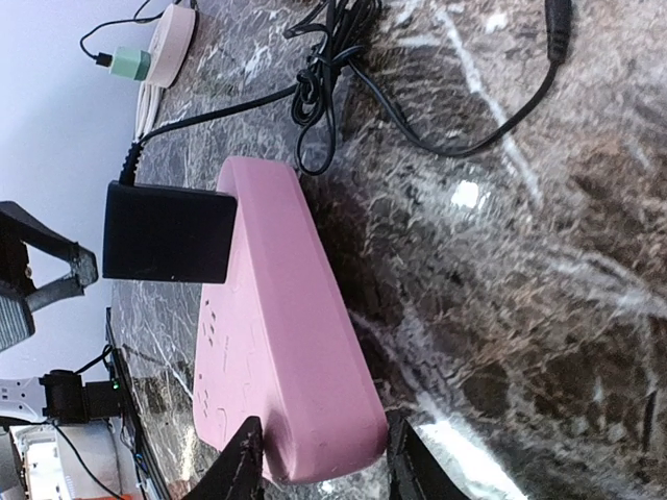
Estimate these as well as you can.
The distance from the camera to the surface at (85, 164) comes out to 50.8 centimeters.
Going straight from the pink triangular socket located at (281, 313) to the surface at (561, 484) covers 9.9 centimeters.
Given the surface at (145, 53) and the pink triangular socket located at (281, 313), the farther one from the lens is the surface at (145, 53).
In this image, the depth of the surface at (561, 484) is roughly 7.0 centimeters.
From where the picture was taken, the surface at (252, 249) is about 11.7 centimeters away.
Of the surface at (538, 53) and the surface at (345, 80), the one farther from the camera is the surface at (345, 80).
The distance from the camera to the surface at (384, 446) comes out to 8.9 centimeters.
